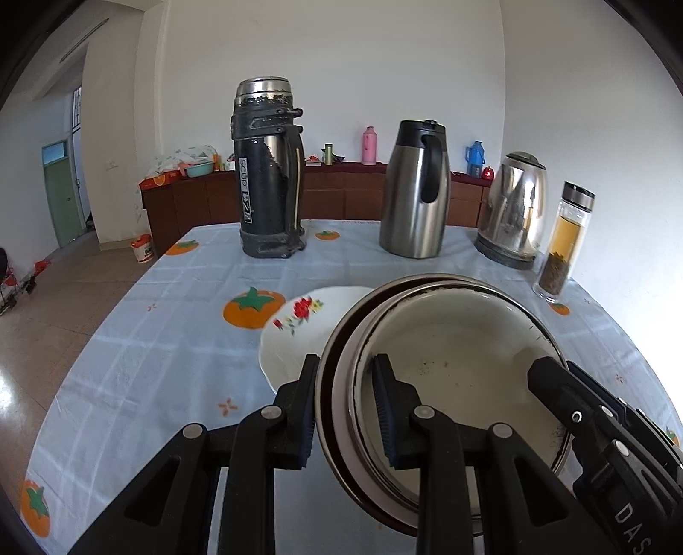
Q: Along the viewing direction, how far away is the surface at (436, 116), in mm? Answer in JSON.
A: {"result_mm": 1941}
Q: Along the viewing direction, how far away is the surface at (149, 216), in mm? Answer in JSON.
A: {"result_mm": 1992}
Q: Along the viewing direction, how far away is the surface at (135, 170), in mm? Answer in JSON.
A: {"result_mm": 2027}
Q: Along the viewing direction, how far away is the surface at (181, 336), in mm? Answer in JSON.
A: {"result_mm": 289}
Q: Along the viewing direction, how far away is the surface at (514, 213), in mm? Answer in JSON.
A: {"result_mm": 448}
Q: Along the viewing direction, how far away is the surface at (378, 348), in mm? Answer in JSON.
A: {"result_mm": 111}
